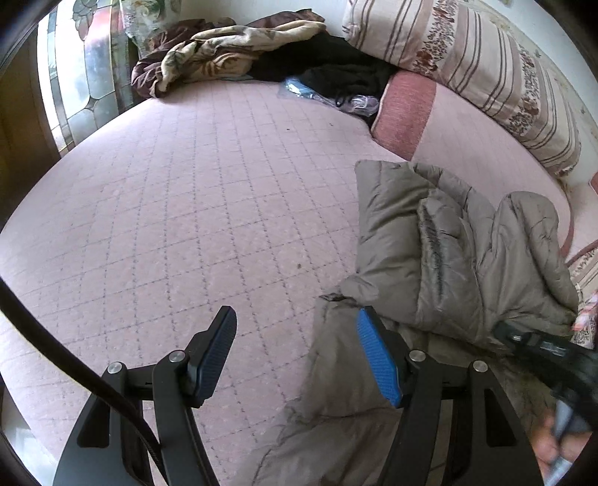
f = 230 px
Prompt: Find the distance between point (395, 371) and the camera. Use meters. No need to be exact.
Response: 0.07

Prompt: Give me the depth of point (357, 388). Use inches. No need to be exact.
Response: 5

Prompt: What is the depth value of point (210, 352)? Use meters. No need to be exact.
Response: 0.08

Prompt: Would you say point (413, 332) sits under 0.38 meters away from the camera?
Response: Yes

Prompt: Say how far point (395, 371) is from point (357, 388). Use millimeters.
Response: 77

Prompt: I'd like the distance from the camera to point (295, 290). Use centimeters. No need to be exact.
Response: 20

